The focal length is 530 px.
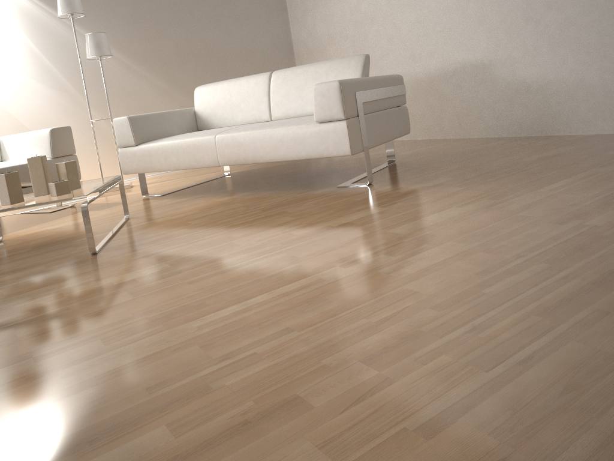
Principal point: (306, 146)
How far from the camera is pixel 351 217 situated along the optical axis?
84.7 inches

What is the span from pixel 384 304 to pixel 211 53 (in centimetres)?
465

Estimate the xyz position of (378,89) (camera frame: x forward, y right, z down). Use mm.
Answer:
(3017, 408, -329)

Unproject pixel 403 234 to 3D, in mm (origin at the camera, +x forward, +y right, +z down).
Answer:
(1794, 331, 300)

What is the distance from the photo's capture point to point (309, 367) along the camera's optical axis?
100 cm

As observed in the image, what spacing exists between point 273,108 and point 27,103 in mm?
2410

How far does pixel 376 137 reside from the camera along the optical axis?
9.67 ft

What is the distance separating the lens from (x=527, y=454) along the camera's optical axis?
2.26 feet

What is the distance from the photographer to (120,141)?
3.55 metres

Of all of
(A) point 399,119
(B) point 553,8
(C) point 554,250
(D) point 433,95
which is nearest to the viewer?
(C) point 554,250

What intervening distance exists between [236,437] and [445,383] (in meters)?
0.35

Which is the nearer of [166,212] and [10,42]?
[166,212]

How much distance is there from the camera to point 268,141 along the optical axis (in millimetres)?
2920

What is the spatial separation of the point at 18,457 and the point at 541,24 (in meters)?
3.66

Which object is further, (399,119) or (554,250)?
(399,119)

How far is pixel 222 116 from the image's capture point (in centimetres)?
385

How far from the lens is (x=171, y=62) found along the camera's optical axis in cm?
529

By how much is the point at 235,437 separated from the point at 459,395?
36cm

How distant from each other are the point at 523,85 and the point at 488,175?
1468mm

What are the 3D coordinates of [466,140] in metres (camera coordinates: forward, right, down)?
(4.10, 1.24, -0.04)

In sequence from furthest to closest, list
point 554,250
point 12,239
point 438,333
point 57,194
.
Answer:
point 12,239 > point 57,194 > point 554,250 > point 438,333

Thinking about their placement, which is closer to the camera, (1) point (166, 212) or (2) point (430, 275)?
(2) point (430, 275)

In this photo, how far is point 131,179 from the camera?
5.05 metres
